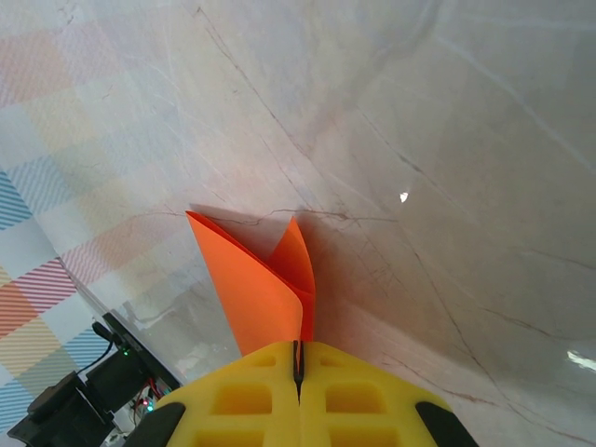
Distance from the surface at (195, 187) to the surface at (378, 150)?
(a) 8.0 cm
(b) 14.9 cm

(a) 8.0 cm

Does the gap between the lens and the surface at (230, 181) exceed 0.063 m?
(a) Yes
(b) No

(a) Yes

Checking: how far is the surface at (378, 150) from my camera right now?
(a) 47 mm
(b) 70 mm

(b) 70 mm

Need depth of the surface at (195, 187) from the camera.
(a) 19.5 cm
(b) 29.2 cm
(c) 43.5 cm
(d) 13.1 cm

(d) 13.1 cm

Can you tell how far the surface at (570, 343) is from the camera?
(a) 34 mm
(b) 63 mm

(b) 63 mm

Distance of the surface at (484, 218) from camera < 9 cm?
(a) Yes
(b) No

(a) Yes

